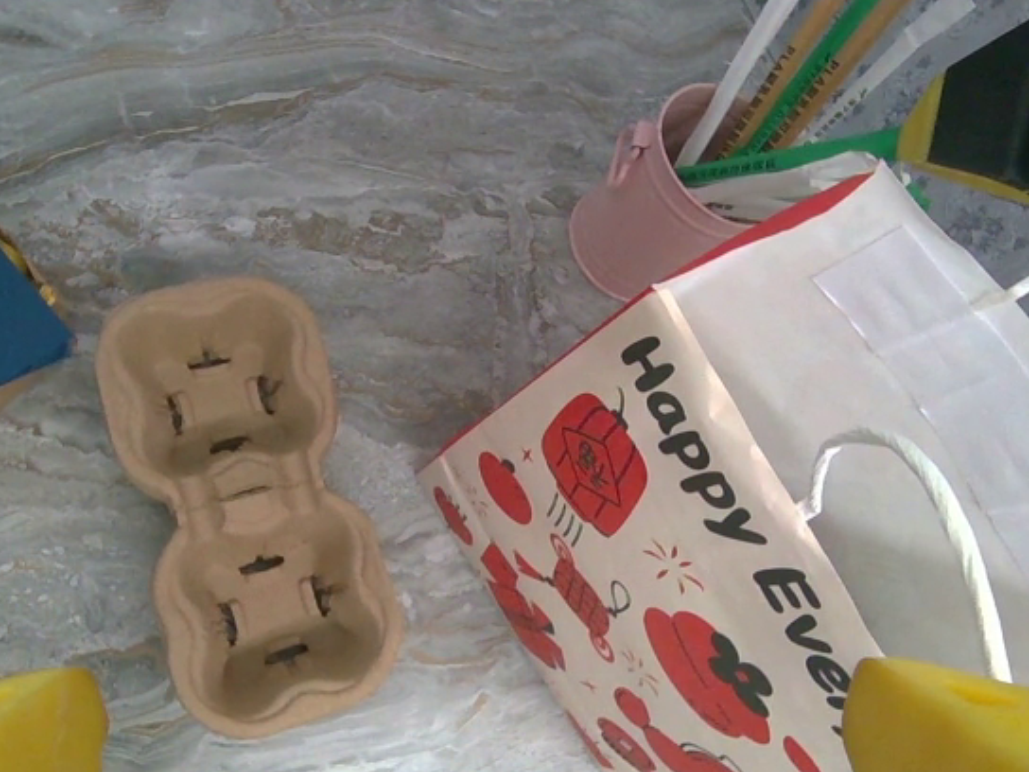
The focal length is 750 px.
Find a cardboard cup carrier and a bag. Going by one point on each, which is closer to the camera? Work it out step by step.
Cardboard cup carrier: at (243, 502), depth ≈ 34.2 cm
Bag: at (697, 578), depth ≈ 23.8 cm
Depths: 23.8 < 34.2
Closer: bag
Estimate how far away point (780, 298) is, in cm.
22.1
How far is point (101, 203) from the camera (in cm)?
42.0
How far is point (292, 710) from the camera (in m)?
0.326
